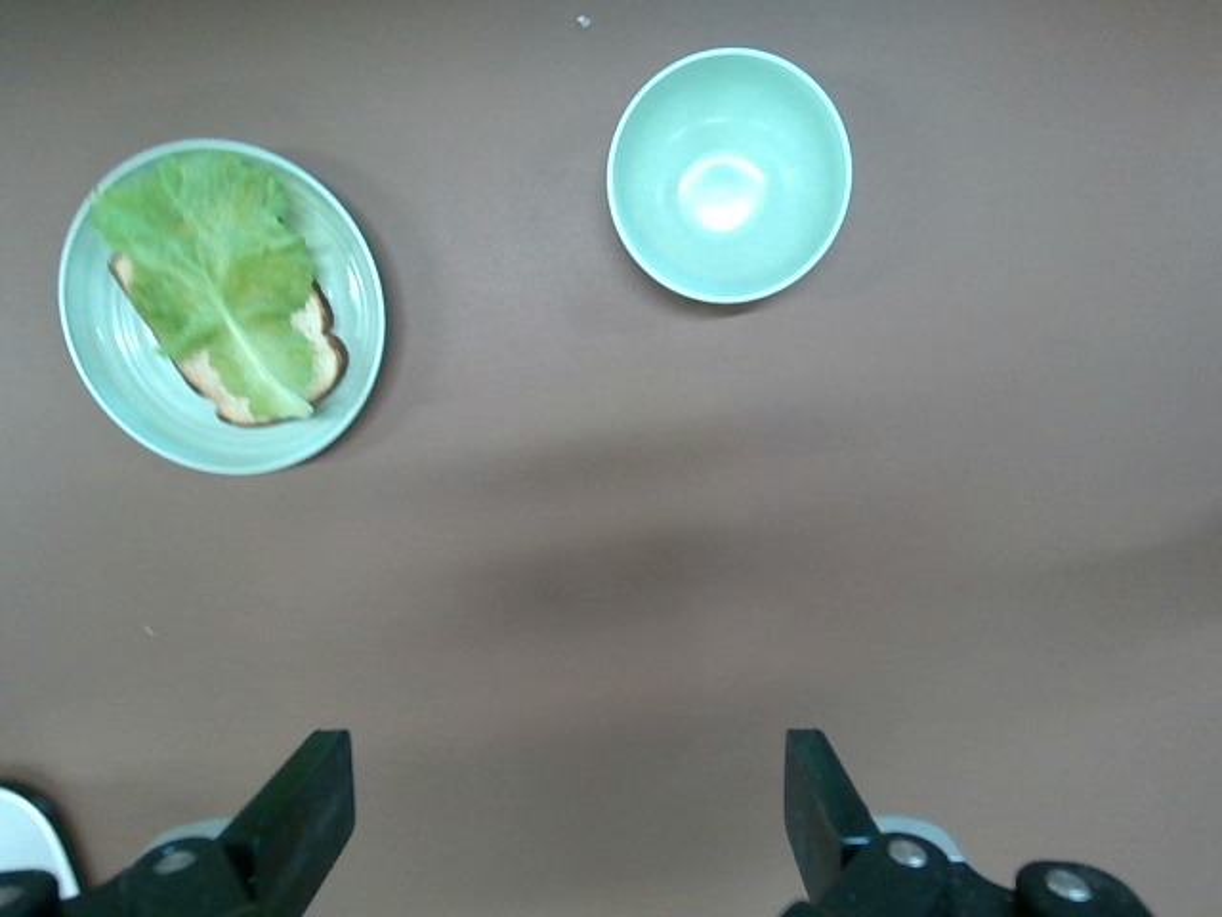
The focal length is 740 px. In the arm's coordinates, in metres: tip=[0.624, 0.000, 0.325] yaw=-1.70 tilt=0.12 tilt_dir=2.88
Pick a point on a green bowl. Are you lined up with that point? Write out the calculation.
Green bowl: pixel (726, 176)
Going straight down, the gripper lands at: (609, 459)
Offset right in the image: about 0.073 m
Offset up in the image: about 0.174 m
Image right, in the arm's axes = (cos(yaw), sin(yaw)) = (cos(-1.70), sin(-1.70)) = (-0.129, -0.992)
Image up, in the arm's axes = (-sin(yaw), cos(yaw)) = (0.992, -0.129)
Move = offset right * image right + offset up * image up = 0.073 * (-0.129, -0.992) + 0.174 * (0.992, -0.129) = (0.163, -0.095) m
Target = tip + move = (0.624, 0.000) + (0.163, -0.095) = (0.787, -0.095) m
Distance to move = sqrt(0.163^2 + (-0.095)^2) = 0.189 m
Lined up (within 0.02 m)? 0.189 >= 0.02, so no
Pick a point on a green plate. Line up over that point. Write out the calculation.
Green plate: pixel (344, 381)
Going straight down, the gripper lands at: (609, 459)
Offset right in the image: about -0.169 m
Offset up in the image: about 0.055 m
Image right, in the arm's axes = (cos(yaw), sin(yaw)) = (cos(-1.70), sin(-1.70)) = (-0.129, -0.992)
Image up, in the arm's axes = (-sin(yaw), cos(yaw)) = (0.992, -0.129)
Move = offset right * image right + offset up * image up = -0.169 * (-0.129, -0.992) + 0.055 * (0.992, -0.129) = (0.076, 0.161) m
Target = tip + move = (0.624, 0.000) + (0.076, 0.161) = (0.700, 0.161) m
Distance to move = sqrt(0.076^2 + 0.161^2) = 0.178 m
Lined up to begin with (within 0.02 m)? 0.178 >= 0.02, so no
